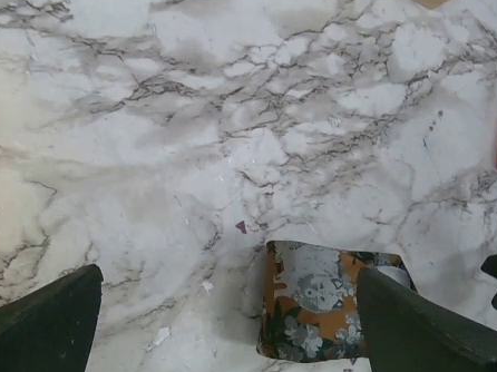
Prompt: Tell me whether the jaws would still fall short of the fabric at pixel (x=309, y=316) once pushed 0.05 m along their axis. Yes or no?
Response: no

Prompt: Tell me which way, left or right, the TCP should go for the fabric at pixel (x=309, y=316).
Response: Pretty sure it's right.

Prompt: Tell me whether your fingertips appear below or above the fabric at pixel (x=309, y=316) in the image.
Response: The fingertips appear above the fabric at pixel (x=309, y=316) in the image.

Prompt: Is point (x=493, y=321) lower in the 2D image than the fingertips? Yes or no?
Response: Yes.

